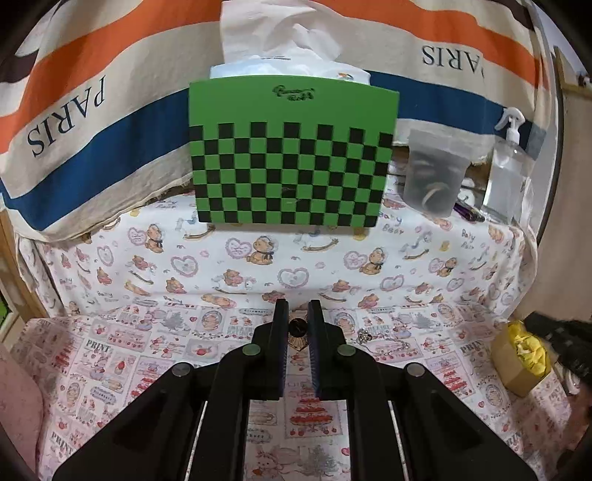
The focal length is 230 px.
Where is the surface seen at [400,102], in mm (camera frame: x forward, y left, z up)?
(247, -149, 203)

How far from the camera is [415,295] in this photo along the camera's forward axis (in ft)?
0.98

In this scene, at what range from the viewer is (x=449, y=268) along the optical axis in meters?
0.28

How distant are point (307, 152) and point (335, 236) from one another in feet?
0.33

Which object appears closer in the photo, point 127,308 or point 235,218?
point 235,218

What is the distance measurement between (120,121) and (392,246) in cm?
33.2

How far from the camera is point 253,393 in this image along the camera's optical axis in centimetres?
6.3

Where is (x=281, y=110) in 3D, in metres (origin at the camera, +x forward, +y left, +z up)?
(0.151, 0.010, 0.104)

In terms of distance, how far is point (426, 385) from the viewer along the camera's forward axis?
0.05 metres

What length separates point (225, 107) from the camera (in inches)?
5.79

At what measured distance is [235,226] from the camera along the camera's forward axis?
22.9 cm

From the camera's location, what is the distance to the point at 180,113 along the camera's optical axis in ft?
0.62

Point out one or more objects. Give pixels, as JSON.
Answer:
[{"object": "silver chain", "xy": [385, 342]}, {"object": "printed cloth", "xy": [111, 355]}]

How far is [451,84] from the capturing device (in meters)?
0.20

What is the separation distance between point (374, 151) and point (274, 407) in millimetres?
250

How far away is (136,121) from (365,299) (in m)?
0.35

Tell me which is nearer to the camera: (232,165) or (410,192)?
(232,165)

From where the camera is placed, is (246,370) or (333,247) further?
(333,247)
